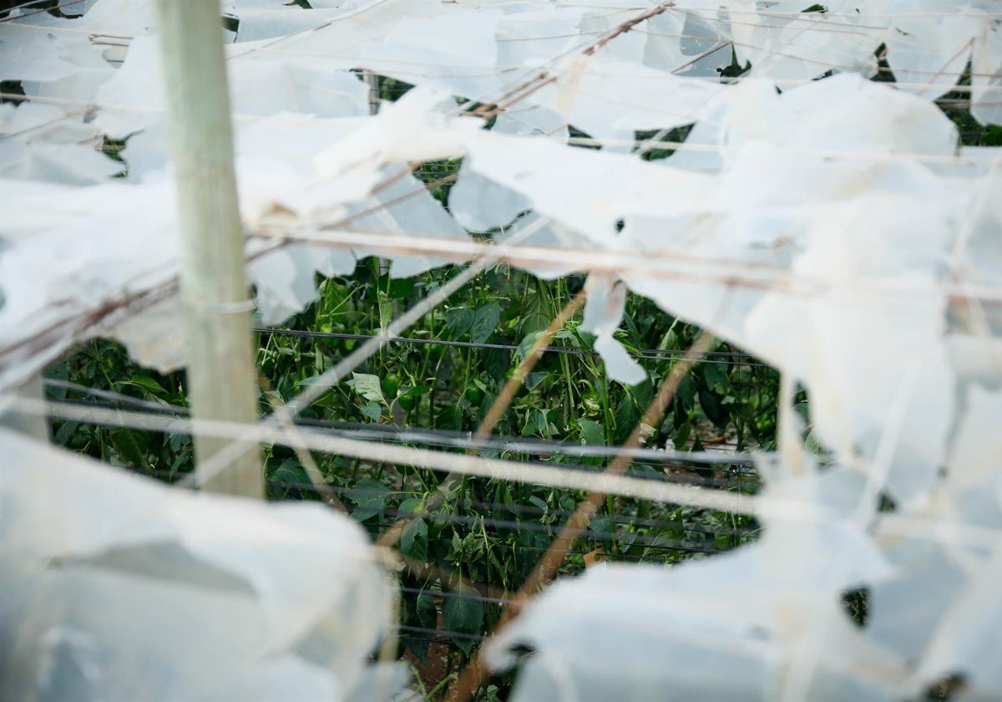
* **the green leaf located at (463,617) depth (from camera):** 2.9 meters
